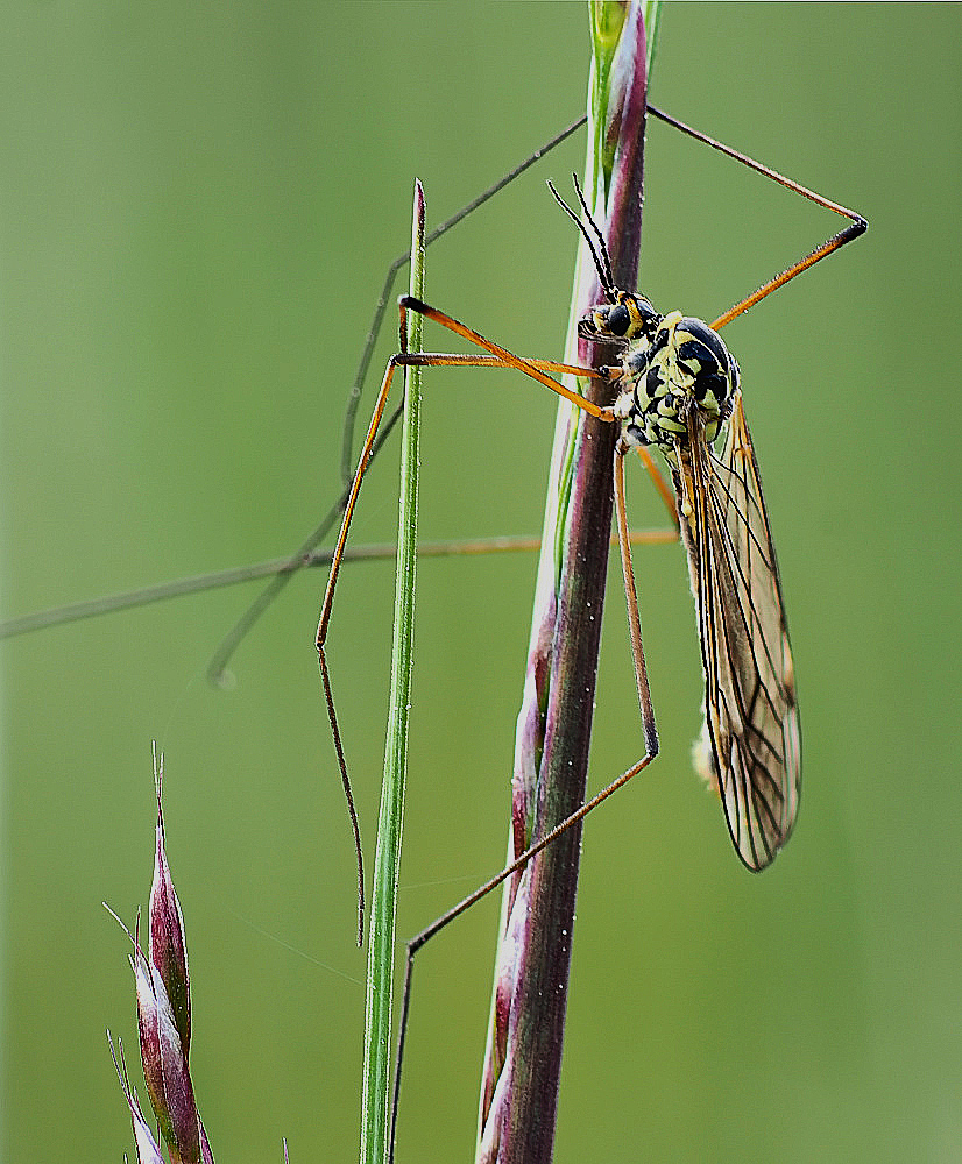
- What distance is pixel 167,948 from the camera at? In mm, please. A rough figure will do.
- 36 mm.
- Checking: how far is pixel 768,771 from my camera right now? In mm, please. A rough figure will do.
- 48 mm.
- Need depth of the crane fly from the camera. In mm, please. A rough figure will do.
- 47 mm.
